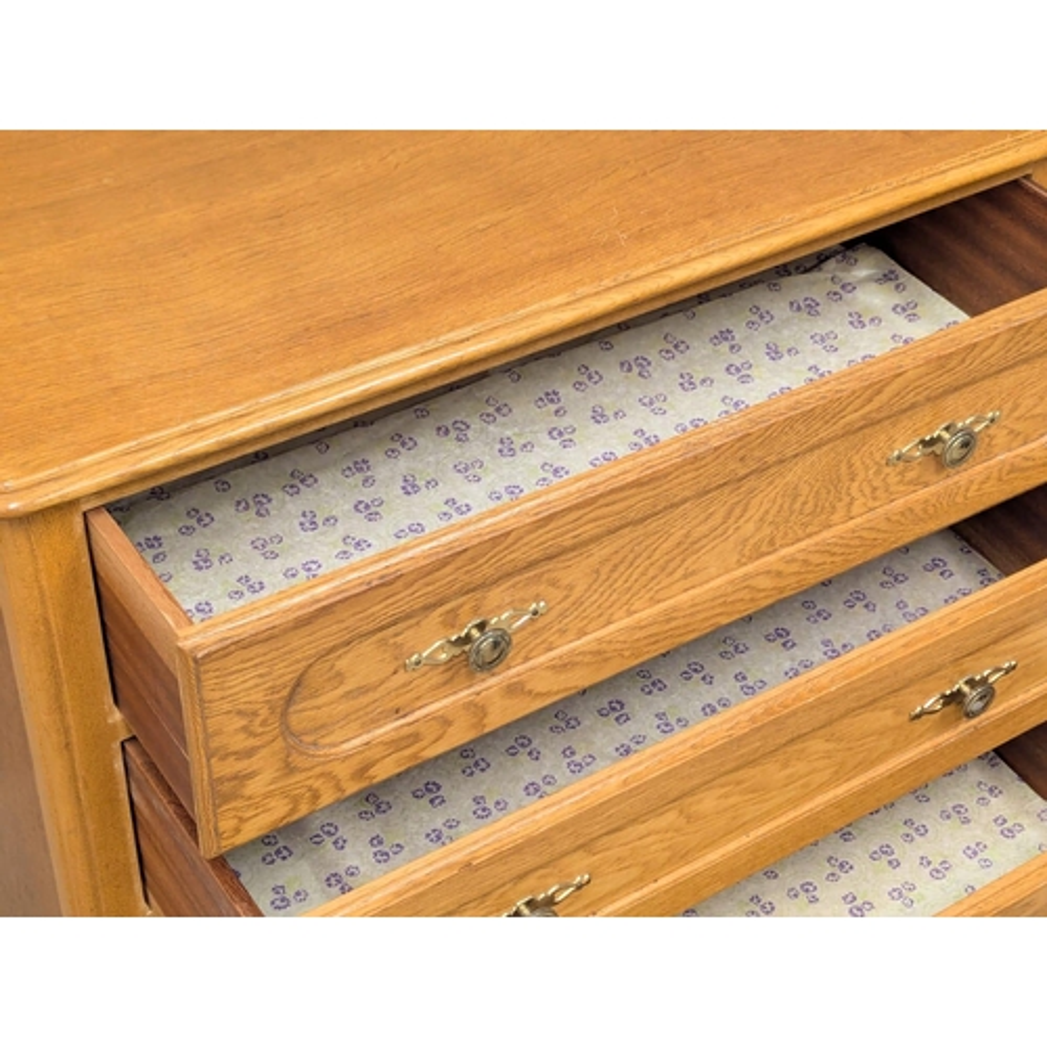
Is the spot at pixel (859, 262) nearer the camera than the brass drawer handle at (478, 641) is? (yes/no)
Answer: No.
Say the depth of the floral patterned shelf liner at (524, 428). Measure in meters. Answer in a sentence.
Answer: Along the camera's viewing axis, the floral patterned shelf liner at (524, 428) is 2.2 meters out.
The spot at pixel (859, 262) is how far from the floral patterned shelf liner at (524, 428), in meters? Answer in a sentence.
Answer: The segment joining the floral patterned shelf liner at (524, 428) and the spot at pixel (859, 262) has a length of 0.4 meters.
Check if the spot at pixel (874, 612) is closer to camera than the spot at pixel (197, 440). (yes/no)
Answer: No.
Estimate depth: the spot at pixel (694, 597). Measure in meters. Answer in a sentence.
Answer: The spot at pixel (694, 597) is at a depth of 2.1 meters.
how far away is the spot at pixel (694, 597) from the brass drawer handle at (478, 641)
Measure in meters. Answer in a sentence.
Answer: The spot at pixel (694, 597) lies at a distance from the brass drawer handle at (478, 641) of about 0.2 meters.
